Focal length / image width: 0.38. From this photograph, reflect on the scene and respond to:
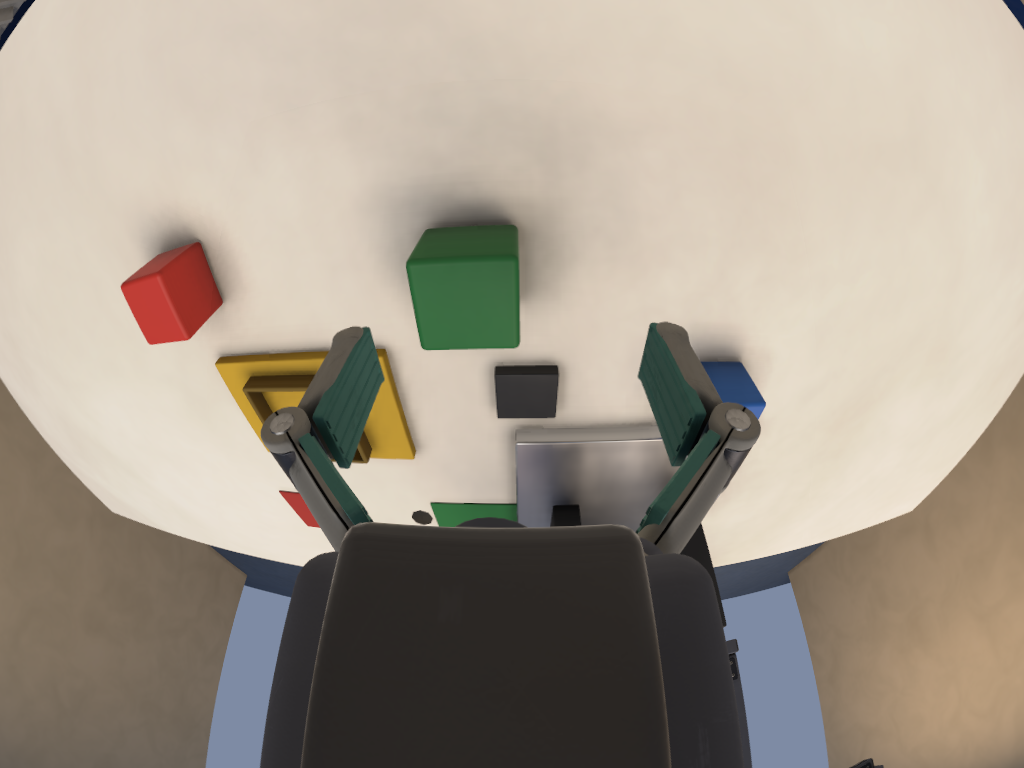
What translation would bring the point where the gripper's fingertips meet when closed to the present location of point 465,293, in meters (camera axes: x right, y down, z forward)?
(-0.024, -0.036, 0.066)

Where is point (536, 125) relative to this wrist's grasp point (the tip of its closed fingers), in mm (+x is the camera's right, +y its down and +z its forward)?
(15, -134, 50)

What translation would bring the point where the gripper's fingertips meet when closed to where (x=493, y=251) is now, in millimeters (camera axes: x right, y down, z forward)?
(-9, -56, 57)

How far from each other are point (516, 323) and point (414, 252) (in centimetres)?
6.9

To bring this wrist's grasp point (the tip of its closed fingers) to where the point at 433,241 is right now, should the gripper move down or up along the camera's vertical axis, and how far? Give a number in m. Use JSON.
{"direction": "up", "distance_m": 0.069}

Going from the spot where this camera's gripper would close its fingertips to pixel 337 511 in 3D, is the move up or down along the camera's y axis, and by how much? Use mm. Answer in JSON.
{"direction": "down", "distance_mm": 40}

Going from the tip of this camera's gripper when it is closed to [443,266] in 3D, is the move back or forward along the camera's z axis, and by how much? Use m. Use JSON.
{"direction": "forward", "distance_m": 0.055}

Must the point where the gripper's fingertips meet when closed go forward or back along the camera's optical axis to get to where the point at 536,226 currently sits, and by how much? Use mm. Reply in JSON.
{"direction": "forward", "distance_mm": 94}

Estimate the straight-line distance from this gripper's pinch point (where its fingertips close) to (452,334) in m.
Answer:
0.091

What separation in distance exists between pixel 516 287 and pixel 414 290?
0.055 m

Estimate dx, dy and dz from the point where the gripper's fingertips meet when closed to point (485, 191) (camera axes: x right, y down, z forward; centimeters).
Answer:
(-1.5, -10.4, 7.8)

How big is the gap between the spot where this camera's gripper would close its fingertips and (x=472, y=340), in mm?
90

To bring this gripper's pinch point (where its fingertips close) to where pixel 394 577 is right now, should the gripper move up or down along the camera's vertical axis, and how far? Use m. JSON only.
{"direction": "down", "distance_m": 0.030}

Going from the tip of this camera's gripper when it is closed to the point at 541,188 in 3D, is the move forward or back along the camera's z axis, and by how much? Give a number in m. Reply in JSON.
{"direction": "forward", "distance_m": 0.077}

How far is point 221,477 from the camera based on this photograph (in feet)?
1.460

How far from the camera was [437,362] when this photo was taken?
0.996 feet

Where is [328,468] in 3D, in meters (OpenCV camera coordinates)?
(-0.043, 0.020, 0.083)

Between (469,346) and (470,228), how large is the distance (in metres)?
0.073

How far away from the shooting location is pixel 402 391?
325 mm

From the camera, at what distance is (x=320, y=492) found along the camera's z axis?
0.078 meters
